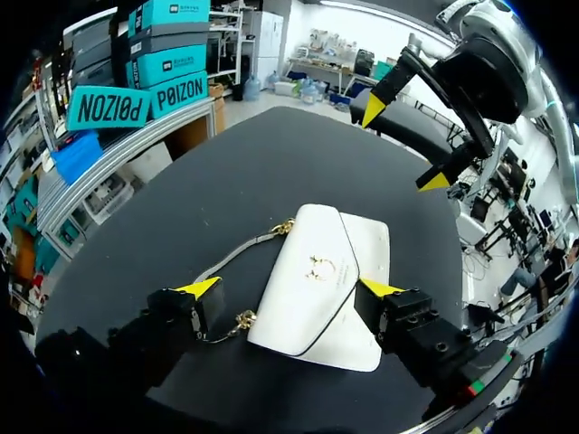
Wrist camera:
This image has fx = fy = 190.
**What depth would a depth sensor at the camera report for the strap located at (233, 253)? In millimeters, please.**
259 millimeters.

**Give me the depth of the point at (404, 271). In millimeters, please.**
276 millimeters.

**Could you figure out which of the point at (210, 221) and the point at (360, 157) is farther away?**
The point at (360, 157).

